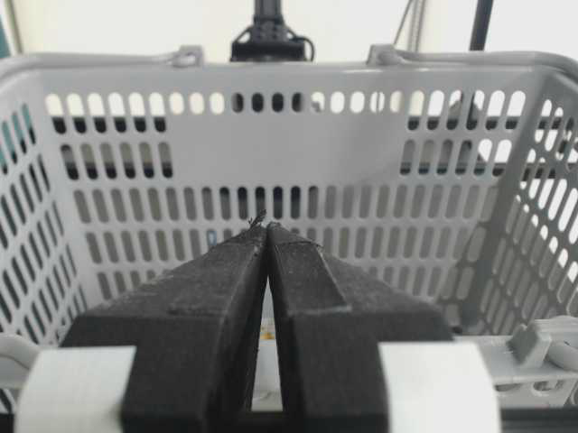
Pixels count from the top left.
I need to know which is nearer the camera, pixel (326, 33) or pixel (541, 91). Pixel (541, 91).
Determine the distance from pixel (135, 185) to pixel (541, 91). About 34.5 cm.
Which one is deeper in the image, pixel (135, 185) or pixel (320, 13)? Pixel (320, 13).
